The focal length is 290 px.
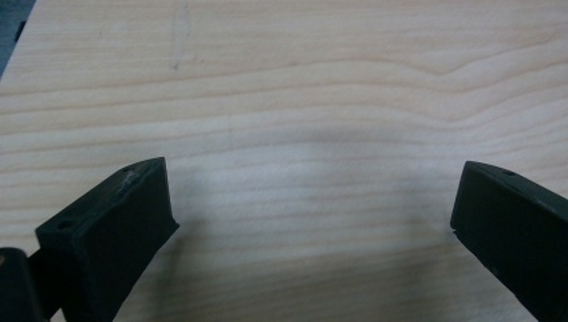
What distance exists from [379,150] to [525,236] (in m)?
0.058

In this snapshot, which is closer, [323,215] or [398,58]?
[323,215]

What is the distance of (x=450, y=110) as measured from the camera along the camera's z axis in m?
0.121

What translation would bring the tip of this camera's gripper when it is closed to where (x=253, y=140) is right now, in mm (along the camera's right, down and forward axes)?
(-22, -16, 5)

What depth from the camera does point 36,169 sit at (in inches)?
4.52

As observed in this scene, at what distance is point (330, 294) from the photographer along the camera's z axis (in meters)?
0.093

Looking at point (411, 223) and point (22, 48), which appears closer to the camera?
point (411, 223)

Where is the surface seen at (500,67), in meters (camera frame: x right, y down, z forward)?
(0.098, -0.042, 0.131)

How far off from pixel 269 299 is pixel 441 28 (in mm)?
145

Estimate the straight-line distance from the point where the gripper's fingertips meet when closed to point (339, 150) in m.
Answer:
0.017

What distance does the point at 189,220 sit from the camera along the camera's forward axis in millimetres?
104

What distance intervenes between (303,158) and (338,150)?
14 mm

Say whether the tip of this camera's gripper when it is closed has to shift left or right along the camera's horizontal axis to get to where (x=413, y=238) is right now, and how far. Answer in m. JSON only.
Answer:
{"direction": "right", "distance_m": 0.035}

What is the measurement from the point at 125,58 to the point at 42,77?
0.038 meters

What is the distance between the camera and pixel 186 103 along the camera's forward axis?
0.416 feet

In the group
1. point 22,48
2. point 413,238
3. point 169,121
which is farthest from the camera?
point 22,48

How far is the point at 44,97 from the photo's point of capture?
130mm

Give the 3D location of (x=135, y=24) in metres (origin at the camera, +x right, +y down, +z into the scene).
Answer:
(-0.077, -0.071, 0.150)

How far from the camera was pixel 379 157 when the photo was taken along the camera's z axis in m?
0.113

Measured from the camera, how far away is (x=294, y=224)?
10.3 cm

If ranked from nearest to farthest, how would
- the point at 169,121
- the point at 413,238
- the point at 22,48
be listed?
the point at 413,238, the point at 169,121, the point at 22,48

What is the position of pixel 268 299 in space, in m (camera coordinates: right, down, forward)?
(-0.005, 0.044, 0.093)

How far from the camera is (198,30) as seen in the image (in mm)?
147

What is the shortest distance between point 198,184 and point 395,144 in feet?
0.257

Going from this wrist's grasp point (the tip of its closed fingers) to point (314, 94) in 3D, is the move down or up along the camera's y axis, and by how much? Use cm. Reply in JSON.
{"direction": "up", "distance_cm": 3.7}

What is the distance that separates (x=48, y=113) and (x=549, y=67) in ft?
0.733

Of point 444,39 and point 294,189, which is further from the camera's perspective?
point 444,39
